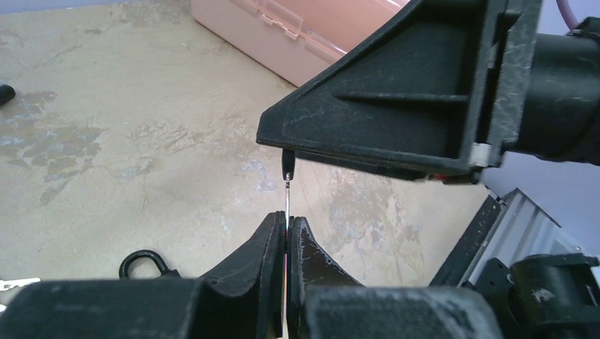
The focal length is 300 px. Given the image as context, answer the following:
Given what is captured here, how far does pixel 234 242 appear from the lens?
0.364 meters

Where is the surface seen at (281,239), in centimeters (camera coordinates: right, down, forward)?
(-0.9, 2.6, 11.7)

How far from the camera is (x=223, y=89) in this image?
505 millimetres

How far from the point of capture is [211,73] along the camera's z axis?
0.518m

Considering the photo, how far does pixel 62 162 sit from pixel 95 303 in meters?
0.417

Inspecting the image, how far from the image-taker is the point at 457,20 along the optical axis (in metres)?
0.114

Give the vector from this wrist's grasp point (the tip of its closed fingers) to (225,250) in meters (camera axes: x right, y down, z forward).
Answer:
(-0.085, 0.068, 0.207)

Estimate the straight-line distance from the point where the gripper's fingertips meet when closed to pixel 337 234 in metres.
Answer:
0.279

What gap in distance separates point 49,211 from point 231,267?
0.346 metres

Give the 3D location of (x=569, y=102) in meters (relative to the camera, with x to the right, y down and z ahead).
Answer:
(0.109, -0.029, 0.124)

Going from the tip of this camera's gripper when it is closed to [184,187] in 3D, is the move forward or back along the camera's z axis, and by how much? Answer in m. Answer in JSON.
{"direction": "forward", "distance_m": 0.235}

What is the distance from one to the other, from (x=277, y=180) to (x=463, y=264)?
1.007ft

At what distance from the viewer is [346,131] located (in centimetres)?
12.3

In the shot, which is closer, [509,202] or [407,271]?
[407,271]

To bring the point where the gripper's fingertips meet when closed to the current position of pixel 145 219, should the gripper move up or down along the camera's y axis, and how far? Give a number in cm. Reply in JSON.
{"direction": "down", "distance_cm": 3.0}

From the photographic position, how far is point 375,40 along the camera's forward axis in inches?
4.66

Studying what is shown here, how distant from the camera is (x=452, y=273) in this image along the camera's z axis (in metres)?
0.437

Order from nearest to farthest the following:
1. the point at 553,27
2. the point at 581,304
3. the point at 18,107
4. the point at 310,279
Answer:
1. the point at 310,279
2. the point at 581,304
3. the point at 18,107
4. the point at 553,27

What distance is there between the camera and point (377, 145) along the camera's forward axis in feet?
0.393

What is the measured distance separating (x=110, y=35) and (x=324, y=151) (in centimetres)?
53.9

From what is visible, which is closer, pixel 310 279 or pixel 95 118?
pixel 310 279

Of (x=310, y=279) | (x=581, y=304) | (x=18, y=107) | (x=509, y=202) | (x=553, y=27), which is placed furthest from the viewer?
(x=509, y=202)

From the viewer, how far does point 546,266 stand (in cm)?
31.2

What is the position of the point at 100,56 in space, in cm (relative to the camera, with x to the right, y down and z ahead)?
(-31.4, -17.9, 46.3)

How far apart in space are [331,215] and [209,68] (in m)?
0.328

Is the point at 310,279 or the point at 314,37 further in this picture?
the point at 314,37

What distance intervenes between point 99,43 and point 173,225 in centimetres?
34.1
